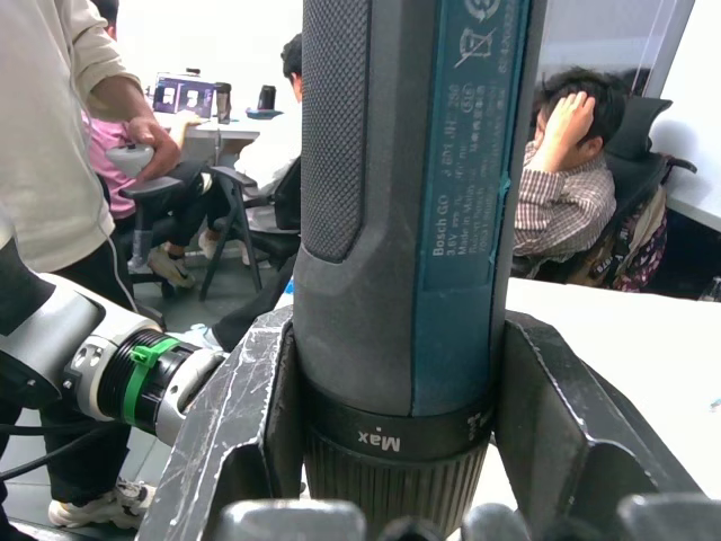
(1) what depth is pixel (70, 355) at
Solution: About 0.242 m from the camera.
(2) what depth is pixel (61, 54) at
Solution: About 0.575 m from the camera.
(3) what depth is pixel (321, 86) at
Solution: About 0.062 m from the camera.
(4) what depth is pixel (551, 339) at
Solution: About 0.072 m from the camera.
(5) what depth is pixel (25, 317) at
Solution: About 0.238 m from the camera.
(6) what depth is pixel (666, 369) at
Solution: About 0.482 m from the camera.
